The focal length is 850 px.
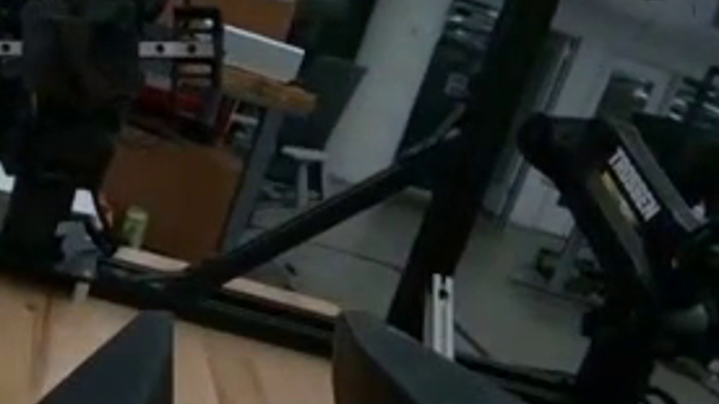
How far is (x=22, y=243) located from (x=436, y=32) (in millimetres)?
4696

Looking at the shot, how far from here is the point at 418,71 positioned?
5.223m

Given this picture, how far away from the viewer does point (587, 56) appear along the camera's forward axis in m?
5.376

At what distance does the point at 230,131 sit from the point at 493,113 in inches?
73.13

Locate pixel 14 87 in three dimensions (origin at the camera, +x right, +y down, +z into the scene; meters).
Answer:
(-0.258, -0.086, 0.596)

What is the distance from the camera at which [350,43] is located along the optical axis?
5.166 m

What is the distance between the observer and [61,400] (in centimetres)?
7.4

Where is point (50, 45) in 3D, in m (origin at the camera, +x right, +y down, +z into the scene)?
(-0.204, -0.104, 0.533)

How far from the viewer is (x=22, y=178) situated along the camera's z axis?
70.9cm

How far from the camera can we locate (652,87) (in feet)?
17.894

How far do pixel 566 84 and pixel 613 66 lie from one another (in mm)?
290

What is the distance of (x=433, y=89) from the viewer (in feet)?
17.369

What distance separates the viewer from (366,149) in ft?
16.964

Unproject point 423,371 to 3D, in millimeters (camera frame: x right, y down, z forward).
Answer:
(6, 17, 89)

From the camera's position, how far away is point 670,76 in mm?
5467
